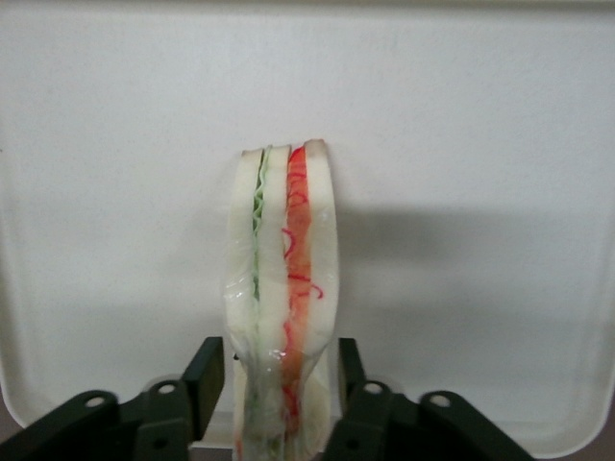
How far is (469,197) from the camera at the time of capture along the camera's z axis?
0.689ft

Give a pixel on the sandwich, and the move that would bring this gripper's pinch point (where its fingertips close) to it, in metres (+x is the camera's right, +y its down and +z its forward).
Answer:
(284,241), offset (0.002, -0.050, -0.009)

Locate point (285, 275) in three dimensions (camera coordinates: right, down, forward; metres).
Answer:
(-0.010, 0.016, 0.151)

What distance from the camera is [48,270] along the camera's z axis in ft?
0.735

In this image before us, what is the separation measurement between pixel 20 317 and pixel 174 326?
9.6cm

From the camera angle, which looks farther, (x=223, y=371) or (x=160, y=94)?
(x=160, y=94)

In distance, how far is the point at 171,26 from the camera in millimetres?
192

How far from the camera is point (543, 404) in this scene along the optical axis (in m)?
0.241

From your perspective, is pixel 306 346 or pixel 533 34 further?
pixel 533 34

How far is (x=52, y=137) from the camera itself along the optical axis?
20.6cm

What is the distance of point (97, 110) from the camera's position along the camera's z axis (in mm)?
202

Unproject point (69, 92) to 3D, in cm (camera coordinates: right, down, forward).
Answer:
(-13.0, -7.7, 20.0)

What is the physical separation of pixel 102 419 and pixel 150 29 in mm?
184

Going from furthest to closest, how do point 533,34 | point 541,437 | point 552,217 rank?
point 541,437, point 552,217, point 533,34

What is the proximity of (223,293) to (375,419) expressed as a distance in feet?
0.265

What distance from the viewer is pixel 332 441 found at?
85 millimetres

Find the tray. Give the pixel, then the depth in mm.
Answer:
[479,115], 200 mm

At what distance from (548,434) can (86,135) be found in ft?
1.114

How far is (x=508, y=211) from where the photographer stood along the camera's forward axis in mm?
212
